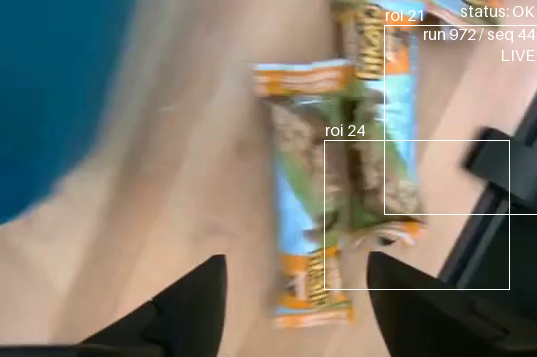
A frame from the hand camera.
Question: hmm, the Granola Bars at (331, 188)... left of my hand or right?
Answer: Right.

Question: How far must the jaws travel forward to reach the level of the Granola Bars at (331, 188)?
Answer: Approximately 75 mm.

